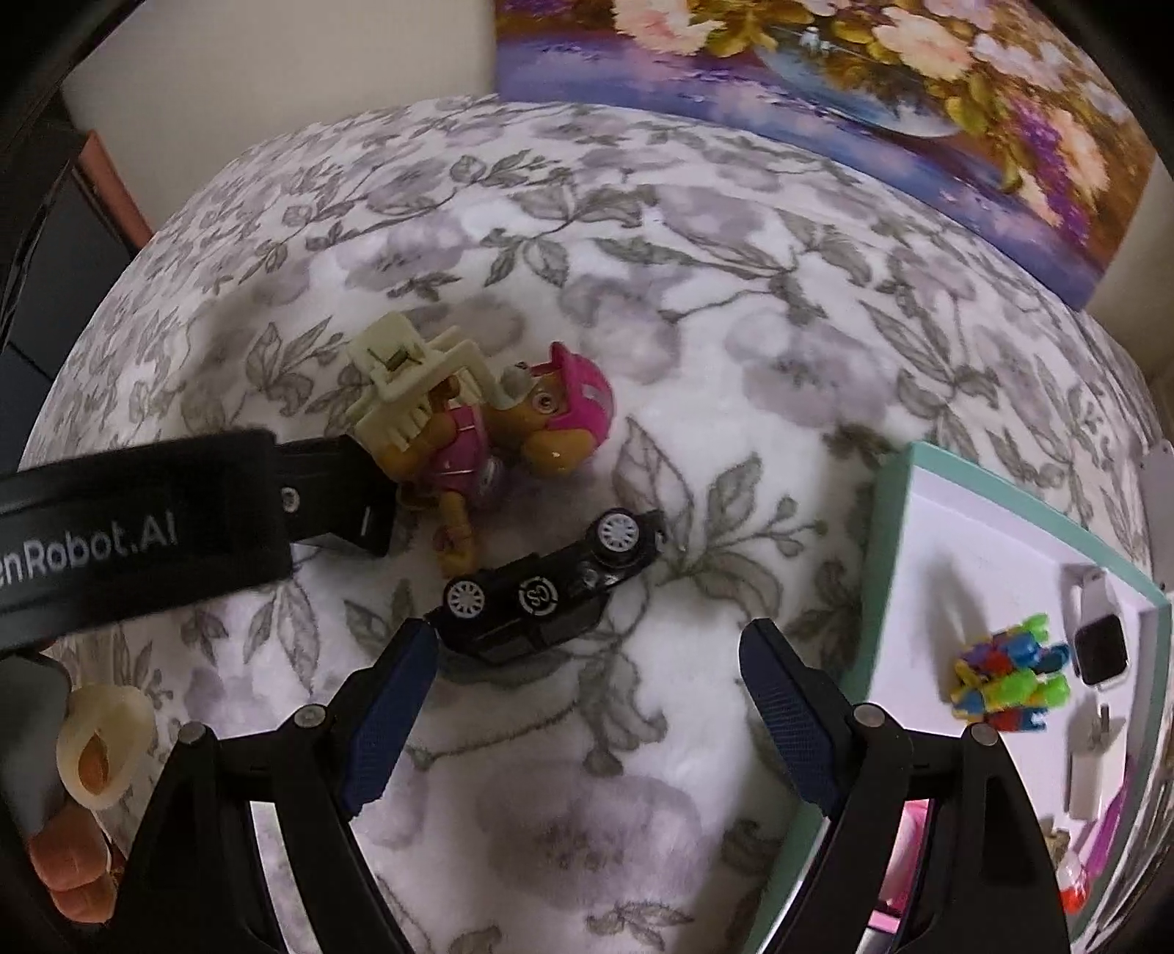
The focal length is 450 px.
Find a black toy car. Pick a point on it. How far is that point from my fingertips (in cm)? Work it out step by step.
Where the fingertips would meet: at (588, 628), depth ≈ 12.9 cm
Black toy car: at (519, 607), depth ≈ 11.5 cm
Forward = object depth − fingertip depth = 11.5 − 12.9 = -1.4 cm
Right of the fingertips ≈ -1.8 cm
Down from the fingertips ≈ -1.0 cm
Straight-line distance = √(forward² + right² + down²) = √((-1.4)² + (-1.8)² + (-1.0)²) = 2.5 cm
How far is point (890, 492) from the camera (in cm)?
13.0
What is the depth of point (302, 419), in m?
0.174
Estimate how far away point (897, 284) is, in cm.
18.5
